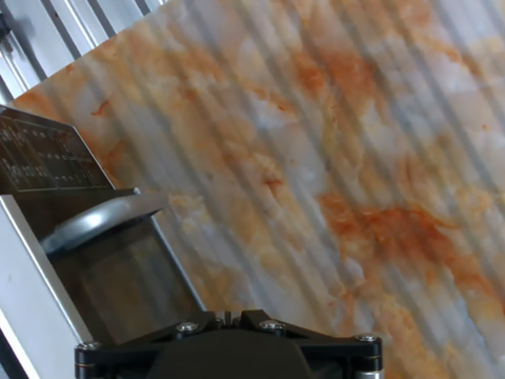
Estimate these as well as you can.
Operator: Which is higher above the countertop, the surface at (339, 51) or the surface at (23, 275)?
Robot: It's the surface at (23, 275).
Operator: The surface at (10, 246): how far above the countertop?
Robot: Its height is 0.26 meters.
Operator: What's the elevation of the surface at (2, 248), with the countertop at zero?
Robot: Its height is 0.26 meters.
